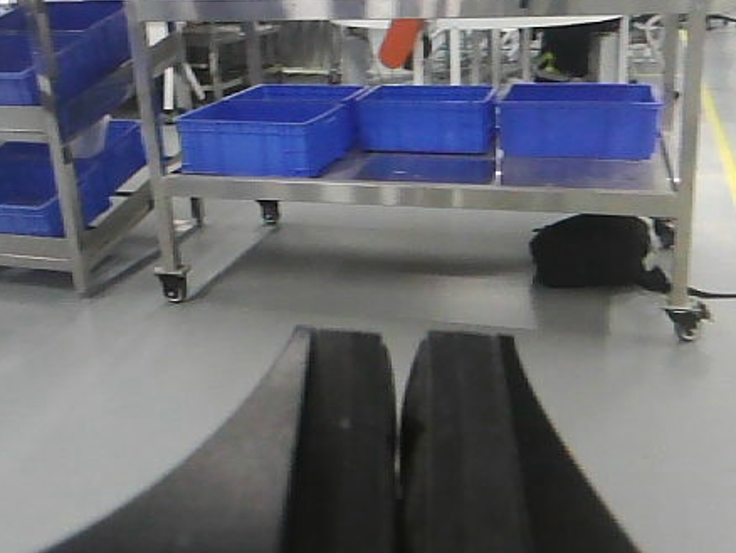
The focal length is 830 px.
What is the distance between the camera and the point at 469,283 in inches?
96.15

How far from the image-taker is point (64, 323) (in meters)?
2.376

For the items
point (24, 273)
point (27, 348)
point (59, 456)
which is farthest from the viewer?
point (24, 273)

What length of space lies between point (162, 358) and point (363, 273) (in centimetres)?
68.3

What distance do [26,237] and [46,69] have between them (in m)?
0.581

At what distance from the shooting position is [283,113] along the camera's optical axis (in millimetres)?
2479

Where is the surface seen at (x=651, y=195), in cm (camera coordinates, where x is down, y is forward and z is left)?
(-18.8, 192.1, -66.0)

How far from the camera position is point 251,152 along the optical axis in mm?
2243

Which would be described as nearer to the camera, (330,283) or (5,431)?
(5,431)

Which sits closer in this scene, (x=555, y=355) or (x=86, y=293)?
(x=555, y=355)

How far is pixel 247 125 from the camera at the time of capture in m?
2.246

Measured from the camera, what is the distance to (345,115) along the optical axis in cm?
229.3

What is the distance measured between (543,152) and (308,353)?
2181 millimetres

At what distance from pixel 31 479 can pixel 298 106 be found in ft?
4.189

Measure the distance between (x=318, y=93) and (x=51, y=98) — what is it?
0.770 metres

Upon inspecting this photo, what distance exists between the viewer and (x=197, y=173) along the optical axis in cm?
233.0

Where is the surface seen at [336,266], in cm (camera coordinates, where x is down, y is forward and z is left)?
(-3.2, 261.9, 9.8)

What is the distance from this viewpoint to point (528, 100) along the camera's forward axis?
7.161 feet

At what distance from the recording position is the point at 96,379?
82.07 inches

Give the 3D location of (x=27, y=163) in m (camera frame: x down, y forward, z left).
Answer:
(-0.384, 2.821, 1.155)

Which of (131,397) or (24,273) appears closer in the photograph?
(131,397)

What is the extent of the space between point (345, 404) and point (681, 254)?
210.9 centimetres

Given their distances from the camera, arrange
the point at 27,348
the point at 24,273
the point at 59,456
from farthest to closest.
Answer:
the point at 24,273, the point at 27,348, the point at 59,456
